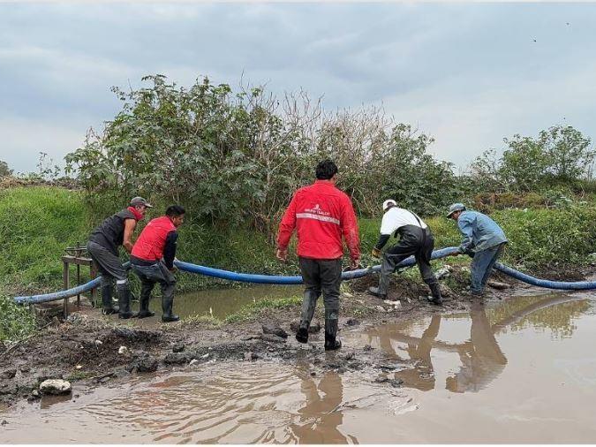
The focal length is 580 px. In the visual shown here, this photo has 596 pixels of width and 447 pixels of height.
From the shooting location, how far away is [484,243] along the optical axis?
8.64 metres

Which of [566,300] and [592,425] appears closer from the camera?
[592,425]

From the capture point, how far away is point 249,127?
1178cm

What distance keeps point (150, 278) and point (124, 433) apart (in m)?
4.33

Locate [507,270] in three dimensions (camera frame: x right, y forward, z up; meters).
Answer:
(3.54, 9.51, -0.80)

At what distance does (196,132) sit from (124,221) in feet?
10.2

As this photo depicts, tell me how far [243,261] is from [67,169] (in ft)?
11.8

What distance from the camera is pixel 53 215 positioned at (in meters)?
12.0

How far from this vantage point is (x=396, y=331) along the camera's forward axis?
690 cm

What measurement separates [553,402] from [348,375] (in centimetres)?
172

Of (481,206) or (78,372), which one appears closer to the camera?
(78,372)

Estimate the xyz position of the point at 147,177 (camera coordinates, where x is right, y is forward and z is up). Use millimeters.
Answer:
(-2679, 10587, 833)

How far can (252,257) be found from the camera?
38.0ft

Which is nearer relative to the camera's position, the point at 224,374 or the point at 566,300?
the point at 224,374

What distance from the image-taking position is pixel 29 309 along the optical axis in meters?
8.76

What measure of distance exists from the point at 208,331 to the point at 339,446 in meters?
3.52

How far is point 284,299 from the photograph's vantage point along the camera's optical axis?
8337 millimetres

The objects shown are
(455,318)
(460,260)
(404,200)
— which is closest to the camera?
(455,318)

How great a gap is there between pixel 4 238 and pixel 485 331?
9066mm

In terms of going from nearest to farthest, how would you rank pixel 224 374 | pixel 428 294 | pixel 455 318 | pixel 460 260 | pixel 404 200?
pixel 224 374, pixel 455 318, pixel 428 294, pixel 460 260, pixel 404 200

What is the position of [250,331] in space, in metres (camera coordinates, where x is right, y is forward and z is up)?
(-0.55, 6.79, -1.26)

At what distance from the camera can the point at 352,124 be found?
15175mm

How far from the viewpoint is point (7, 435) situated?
161 inches
